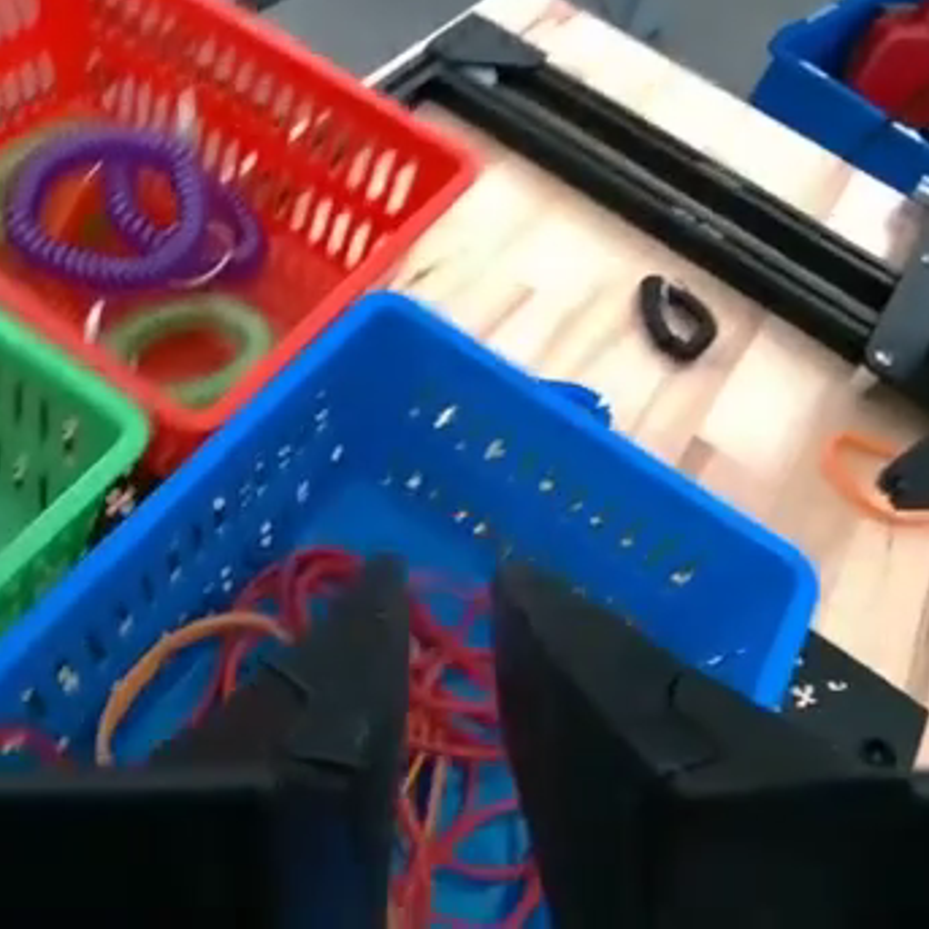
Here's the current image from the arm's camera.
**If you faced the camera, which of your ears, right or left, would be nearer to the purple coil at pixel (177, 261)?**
right

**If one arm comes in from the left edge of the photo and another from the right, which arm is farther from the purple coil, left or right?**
right

